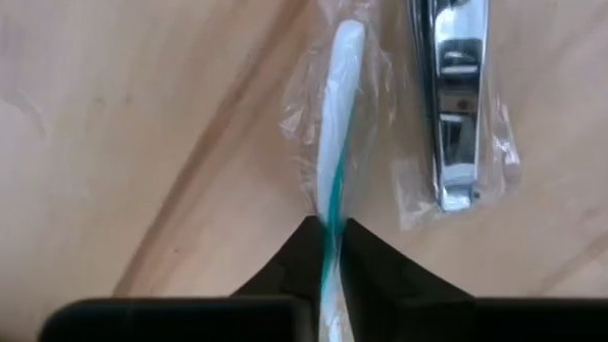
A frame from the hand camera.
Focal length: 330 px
Can you tell how far pixel (x=575, y=29) is from the camera?
1: 17.8 centimeters
2: 9.0 centimeters
2
Pixel (x=271, y=31) is how far from pixel (x=349, y=128)?
1: 6.2 centimeters
2: 3.6 centimeters
2
How far is pixel (x=575, y=29) from pixel (x=489, y=153)?
1: 5.5 centimeters
2: 3.9 centimeters
2
How far into the scene is pixel (x=271, y=31), counting from the camera?
1: 18.4 centimeters
2: 9.1 centimeters
2
Please give distance of pixel (x=12, y=232) from pixel (x=506, y=83).
1: 29.4 centimeters
2: 17.5 centimeters
2
Need to know the nearer one: pixel (x=349, y=128) or pixel (x=431, y=282).
1: pixel (x=431, y=282)
2: pixel (x=349, y=128)
1
Which one is more distant from the lens: pixel (x=506, y=83) or pixel (x=12, y=232)?
1: pixel (x=12, y=232)
2: pixel (x=506, y=83)
1
